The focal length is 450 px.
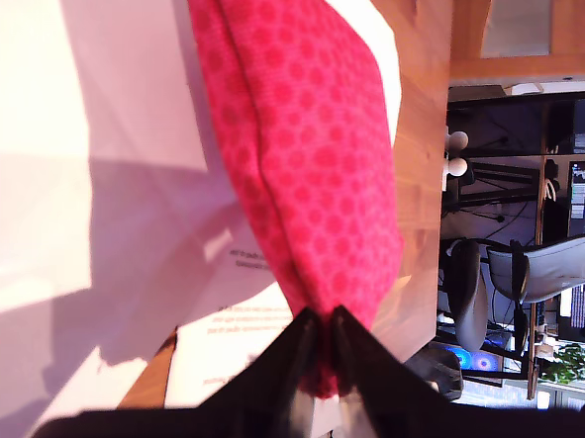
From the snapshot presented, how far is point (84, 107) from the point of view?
140 millimetres

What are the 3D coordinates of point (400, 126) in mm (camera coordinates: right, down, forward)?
(97, -84, 401)

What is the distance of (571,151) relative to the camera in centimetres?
266.4

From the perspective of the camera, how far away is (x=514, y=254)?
2.310 m

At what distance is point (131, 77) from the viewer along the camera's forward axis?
0.506 feet

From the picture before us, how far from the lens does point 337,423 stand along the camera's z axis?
0.992 feet

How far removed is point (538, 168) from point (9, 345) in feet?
10.166

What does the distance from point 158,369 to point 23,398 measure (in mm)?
49

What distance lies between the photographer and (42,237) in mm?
130

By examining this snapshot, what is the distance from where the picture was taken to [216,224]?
193 millimetres

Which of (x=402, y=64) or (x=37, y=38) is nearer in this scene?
(x=37, y=38)

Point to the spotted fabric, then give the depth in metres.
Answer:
(312, 148), 0.130 metres

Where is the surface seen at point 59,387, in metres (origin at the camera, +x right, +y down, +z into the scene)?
(-0.069, 0.050, 0.136)

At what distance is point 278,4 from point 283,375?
0.096 metres

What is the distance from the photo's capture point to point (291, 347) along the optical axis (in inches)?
4.08

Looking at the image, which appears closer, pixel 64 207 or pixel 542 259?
pixel 64 207

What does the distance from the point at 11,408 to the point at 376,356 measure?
101 mm

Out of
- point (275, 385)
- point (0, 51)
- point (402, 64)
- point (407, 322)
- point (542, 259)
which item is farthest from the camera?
point (542, 259)
